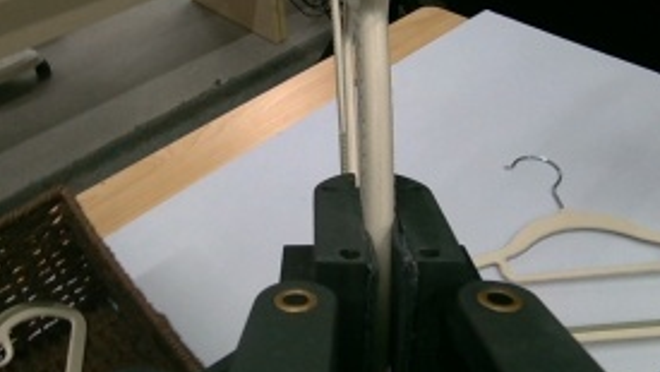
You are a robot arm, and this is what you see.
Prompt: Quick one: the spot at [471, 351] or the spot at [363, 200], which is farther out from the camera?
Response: Farther: the spot at [363, 200]

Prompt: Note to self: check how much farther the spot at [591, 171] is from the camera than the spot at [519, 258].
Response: It's 2.8 inches deeper.

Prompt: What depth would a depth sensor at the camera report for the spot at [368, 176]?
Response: Roughly 3.5 inches.

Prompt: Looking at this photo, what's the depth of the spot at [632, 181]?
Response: Around 20.0 inches.

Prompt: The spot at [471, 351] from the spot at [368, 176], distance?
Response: The distance is about 1.3 inches.

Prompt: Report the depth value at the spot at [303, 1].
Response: Looks like 77.8 inches.

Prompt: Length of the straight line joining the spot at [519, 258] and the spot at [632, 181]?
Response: The distance is about 6.2 inches.

